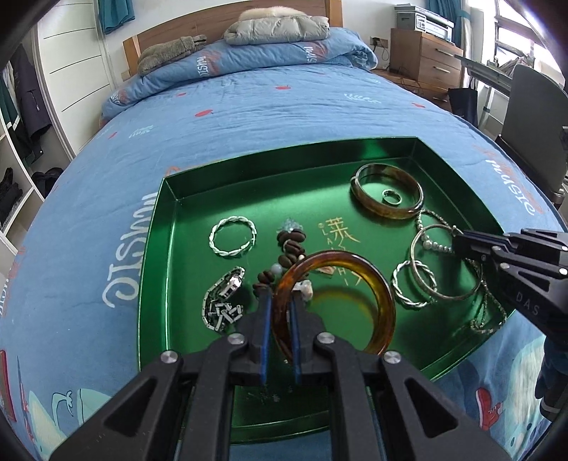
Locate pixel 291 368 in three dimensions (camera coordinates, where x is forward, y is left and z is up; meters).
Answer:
(0.116, -0.007, -0.079)

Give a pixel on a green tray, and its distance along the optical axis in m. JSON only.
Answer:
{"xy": [158, 227], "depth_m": 0.165}

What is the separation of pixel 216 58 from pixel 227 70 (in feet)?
0.310

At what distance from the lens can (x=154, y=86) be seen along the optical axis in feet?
2.583

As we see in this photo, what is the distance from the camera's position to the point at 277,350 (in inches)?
4.85

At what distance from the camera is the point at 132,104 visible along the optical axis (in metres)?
0.803

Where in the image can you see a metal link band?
(222,301)

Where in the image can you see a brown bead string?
(293,245)

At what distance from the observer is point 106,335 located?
0.130 m

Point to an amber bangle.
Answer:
(385, 301)

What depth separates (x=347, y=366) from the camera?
6.0cm

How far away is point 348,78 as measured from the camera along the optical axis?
2.077ft

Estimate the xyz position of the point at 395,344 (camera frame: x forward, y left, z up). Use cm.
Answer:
(11.7, -7.5, -6.9)

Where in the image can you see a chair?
[536,117]

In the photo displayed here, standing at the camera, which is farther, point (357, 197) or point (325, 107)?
point (325, 107)

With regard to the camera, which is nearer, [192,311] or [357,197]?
[192,311]

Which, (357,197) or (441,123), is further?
(441,123)

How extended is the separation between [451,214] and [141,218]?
0.338 metres

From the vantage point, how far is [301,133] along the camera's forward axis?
299mm

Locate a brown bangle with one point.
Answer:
(387, 211)

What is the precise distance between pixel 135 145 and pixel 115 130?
37.1cm

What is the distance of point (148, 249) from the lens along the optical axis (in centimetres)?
14.2

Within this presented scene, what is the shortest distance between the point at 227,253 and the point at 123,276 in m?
0.109
